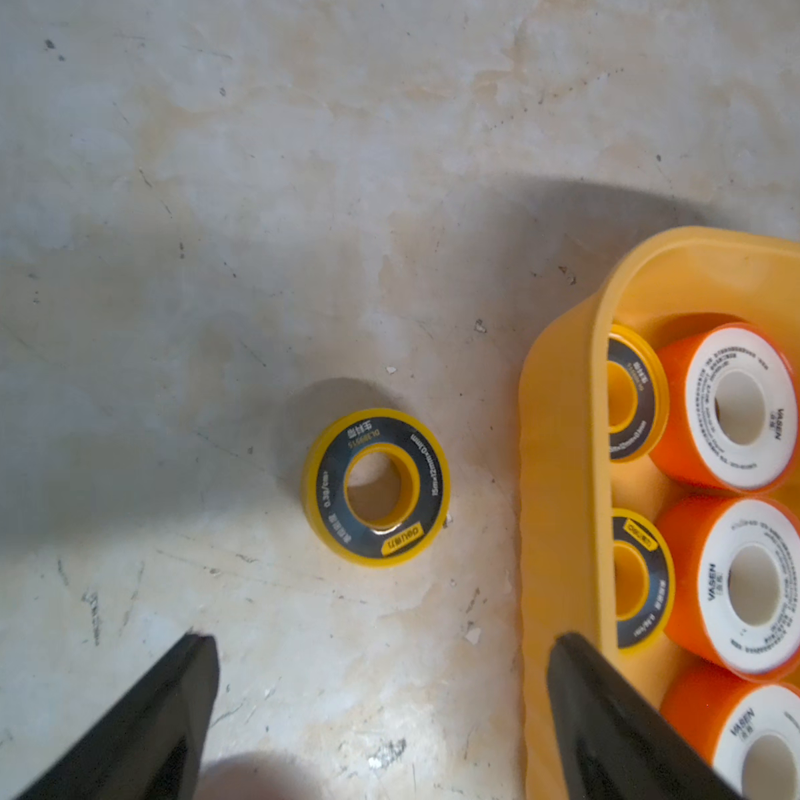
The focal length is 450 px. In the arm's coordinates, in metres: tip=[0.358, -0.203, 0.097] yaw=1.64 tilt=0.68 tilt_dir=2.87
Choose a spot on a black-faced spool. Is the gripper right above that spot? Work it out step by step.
Black-faced spool: at (375, 487)
Spot straight below the gripper: (339, 576)
Error right in the image ≈ 0.014 m
Error up in the image ≈ 0.032 m
Image right, in the arm's axes = (cos(yaw), sin(yaw)) = (cos(1.64), sin(1.64)) = (-0.069, 0.998)
Image up, in the arm's axes = (-sin(yaw), cos(yaw)) = (-0.998, -0.069)
Move = error right × image right + error up × image up = 0.014 × (-0.069, 0.998) + 0.032 × (-0.998, -0.069) = (-0.033, 0.012) m
New position = tip + move = (0.358, -0.203) + (-0.033, 0.012) = (0.325, -0.191) m
Distance to move = √((-0.033)² + 0.012²) = 0.035 m
Lined up (within 0.02 m)? 0.035 ≥ 0.02, so no
